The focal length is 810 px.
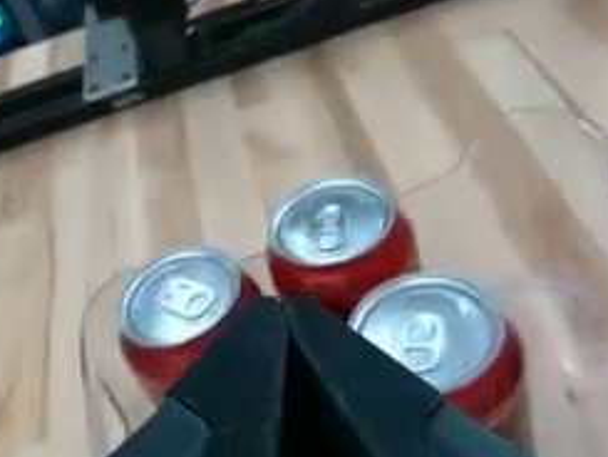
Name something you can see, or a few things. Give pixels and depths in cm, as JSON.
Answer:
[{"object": "red cans", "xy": [331, 234], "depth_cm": 34.1}]

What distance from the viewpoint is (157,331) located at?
32.5 cm

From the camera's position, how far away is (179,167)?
615 millimetres

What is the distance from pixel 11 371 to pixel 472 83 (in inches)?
15.08

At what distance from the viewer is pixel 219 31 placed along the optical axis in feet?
2.318

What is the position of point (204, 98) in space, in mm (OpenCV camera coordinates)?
(-86, -111, 676)

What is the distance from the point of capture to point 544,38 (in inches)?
24.47

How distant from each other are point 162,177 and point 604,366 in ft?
1.113

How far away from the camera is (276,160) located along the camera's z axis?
594mm

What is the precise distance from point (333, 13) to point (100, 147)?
229 mm

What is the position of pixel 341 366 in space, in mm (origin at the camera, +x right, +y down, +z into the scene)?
(3, 14, 84)

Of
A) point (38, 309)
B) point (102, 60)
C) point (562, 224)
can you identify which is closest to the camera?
point (562, 224)

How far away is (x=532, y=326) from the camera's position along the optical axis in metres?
0.442

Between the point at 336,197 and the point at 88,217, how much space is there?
30.0 centimetres

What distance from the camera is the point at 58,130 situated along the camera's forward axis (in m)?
0.696

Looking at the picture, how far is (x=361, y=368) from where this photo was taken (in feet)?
0.276

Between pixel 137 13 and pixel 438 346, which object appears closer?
pixel 438 346

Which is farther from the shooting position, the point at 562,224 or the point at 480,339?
the point at 562,224
